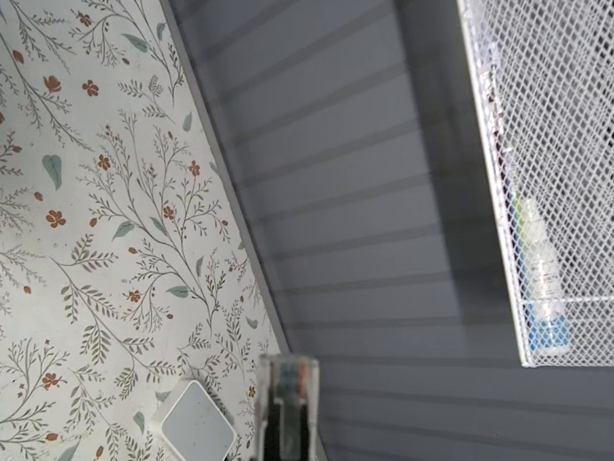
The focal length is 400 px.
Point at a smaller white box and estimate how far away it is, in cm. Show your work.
Location: (189, 423)
Opposite edges: (173, 451), (219, 409)
Size in pixels = √((219 - 173)² + (451 - 409)²) = 62 px
Actual size ≈ 6.9 cm
Depth = focal length × actual size / size in pixels = 400 × 6.9 / 62 = 44.5 cm
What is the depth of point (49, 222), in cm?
38.3
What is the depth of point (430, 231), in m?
0.477
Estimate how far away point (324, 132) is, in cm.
50.3
